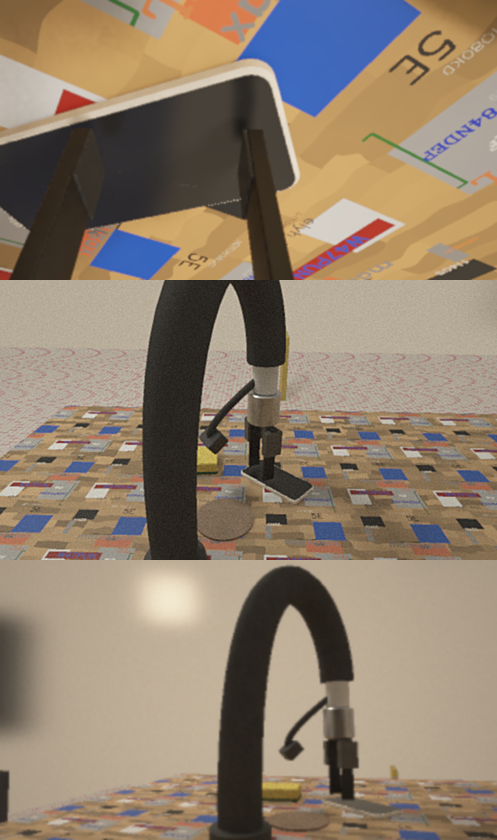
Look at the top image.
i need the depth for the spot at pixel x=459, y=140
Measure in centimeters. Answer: 15.1 cm
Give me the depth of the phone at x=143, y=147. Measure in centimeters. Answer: 12.6 cm
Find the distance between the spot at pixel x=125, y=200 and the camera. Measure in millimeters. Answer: 148 mm
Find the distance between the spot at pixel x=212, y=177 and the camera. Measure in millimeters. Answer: 142 mm
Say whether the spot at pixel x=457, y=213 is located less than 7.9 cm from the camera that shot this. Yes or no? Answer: no
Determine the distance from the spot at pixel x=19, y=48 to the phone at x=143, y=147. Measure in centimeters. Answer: 5.6 cm
